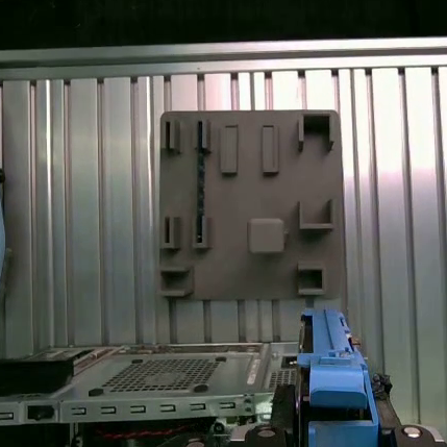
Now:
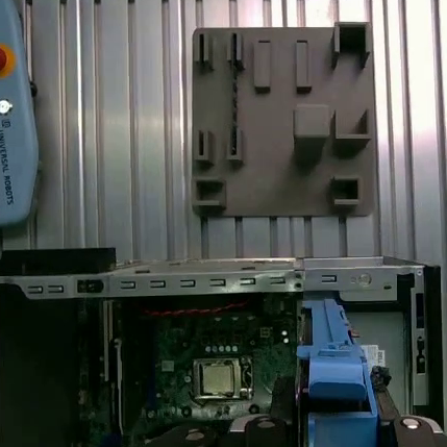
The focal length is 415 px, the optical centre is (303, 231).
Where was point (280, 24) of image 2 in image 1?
[248, 105]
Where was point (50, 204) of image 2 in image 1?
[19, 287]
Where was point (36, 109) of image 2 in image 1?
[5, 194]
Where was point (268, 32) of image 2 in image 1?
[235, 116]
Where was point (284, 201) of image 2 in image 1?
[252, 285]
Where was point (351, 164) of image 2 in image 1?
[317, 248]
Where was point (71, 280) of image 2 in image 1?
[21, 406]
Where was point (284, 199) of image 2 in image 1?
[252, 282]
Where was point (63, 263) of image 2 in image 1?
[18, 378]
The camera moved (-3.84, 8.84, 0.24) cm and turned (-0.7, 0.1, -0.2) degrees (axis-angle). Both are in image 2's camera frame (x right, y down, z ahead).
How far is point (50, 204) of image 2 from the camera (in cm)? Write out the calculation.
Match in image 1: (19, 287)
Lens distortion: too large to triangulate
Depth ≈ 46.8 cm
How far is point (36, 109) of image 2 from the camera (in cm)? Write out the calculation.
Match in image 1: (5, 194)
Lens distortion: too large to triangulate
Depth ≈ 47.2 cm
